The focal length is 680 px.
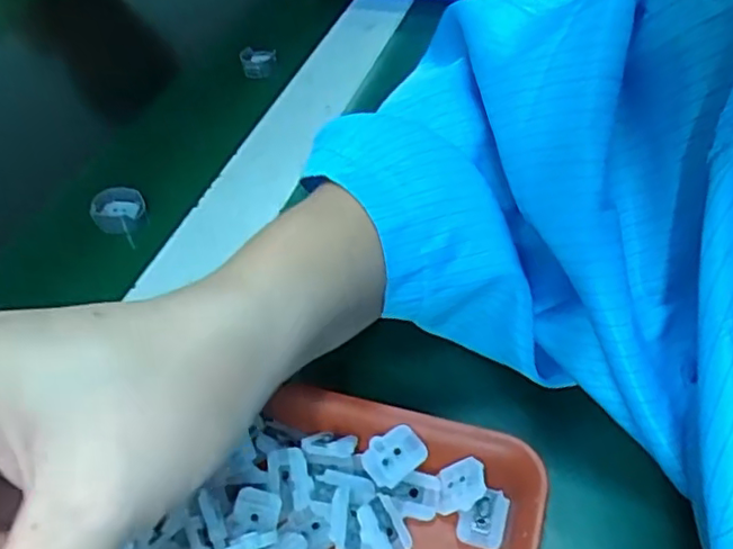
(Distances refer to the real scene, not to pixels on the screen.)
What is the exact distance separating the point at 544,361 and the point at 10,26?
1.315 metres

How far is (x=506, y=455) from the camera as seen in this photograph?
240mm

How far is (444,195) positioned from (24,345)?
0.146m

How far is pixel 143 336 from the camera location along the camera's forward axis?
163 mm

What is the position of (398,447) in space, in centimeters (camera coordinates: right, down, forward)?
(1.1, 6.2, 24.3)

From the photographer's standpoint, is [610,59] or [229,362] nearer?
[229,362]

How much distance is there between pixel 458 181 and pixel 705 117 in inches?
3.28

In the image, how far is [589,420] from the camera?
0.267 metres

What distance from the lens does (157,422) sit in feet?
0.508

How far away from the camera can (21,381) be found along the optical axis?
14.7 cm

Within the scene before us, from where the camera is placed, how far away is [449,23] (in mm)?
305

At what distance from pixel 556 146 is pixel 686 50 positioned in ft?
0.168

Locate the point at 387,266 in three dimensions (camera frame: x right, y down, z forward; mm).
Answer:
(7, -3, 232)

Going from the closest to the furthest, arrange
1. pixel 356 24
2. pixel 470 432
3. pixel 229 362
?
pixel 229 362 → pixel 470 432 → pixel 356 24

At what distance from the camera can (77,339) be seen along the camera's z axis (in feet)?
0.508

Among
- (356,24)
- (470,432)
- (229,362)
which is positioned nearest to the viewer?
(229,362)

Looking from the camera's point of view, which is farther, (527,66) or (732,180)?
(527,66)

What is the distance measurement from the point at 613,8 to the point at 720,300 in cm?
10.6

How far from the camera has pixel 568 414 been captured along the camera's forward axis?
0.271 metres

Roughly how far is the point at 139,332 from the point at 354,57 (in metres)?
0.381

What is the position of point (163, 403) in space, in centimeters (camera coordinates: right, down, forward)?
(-4.7, 3.0, 15.7)

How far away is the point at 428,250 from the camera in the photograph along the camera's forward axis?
0.237 m
